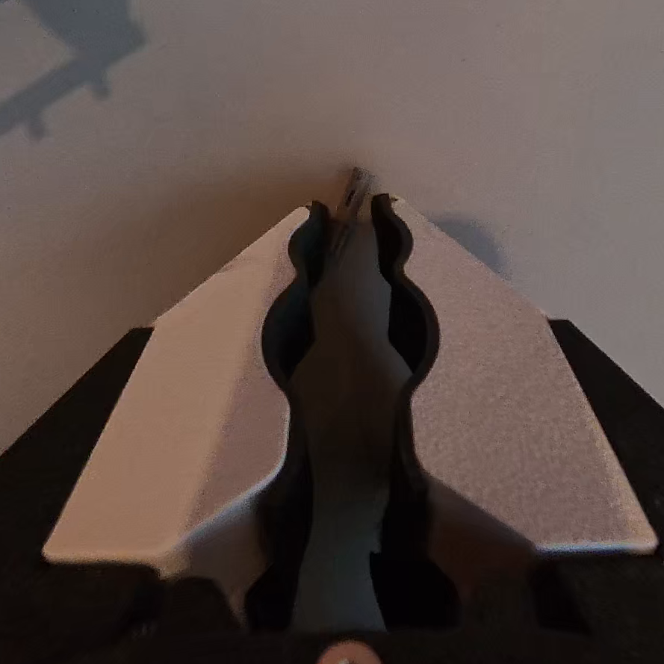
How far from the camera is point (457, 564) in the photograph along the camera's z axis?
74mm

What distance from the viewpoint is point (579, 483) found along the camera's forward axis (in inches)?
2.84

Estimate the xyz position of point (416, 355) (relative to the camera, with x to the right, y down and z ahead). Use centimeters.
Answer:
(1.5, 0.3, 10.3)

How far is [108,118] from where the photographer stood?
0.17 meters

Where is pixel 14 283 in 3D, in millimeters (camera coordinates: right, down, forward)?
(-82, -14, 160)

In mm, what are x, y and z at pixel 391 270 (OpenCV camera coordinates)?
(13, -14, 131)

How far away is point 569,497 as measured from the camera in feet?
0.23

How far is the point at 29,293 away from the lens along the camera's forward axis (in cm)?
15.9

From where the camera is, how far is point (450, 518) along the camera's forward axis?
2.79 inches

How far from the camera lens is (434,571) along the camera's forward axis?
0.14m

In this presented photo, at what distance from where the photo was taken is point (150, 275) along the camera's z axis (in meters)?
0.16

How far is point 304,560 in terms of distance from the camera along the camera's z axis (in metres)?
0.14
